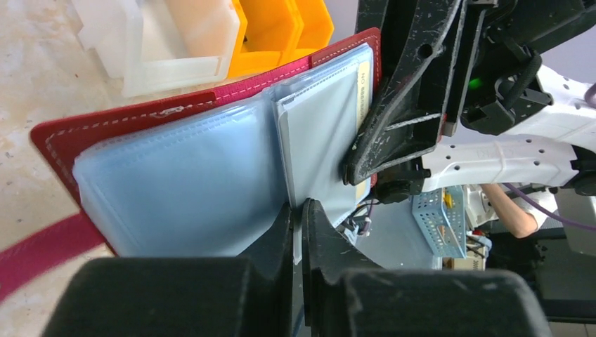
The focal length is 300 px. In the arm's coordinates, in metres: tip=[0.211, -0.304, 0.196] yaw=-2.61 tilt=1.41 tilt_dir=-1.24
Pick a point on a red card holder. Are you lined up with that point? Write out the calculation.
Red card holder: pixel (65, 136)
Going straight down, the gripper lands at: (135, 250)
Offset right in the image ≈ -0.097 m
Offset up in the image ≈ -0.001 m
Image right, in the arm's axes = (cos(yaw), sin(yaw)) = (cos(-2.61), sin(-2.61)) = (-0.862, -0.507)
Image up, in the arm's axes = (-sin(yaw), cos(yaw)) = (0.507, -0.862)
Move = offset right · image right + offset up · image up = -0.097 · (-0.862, -0.507) + (-0.001) · (0.507, -0.862) = (0.083, 0.050) m
Target = tip + move = (0.211, -0.304) + (0.083, 0.050) = (0.294, -0.254) m
Distance to move = √(0.083² + 0.050²) = 0.097 m
Lined up (within 0.02 m)? 0.097 ≥ 0.02, so no
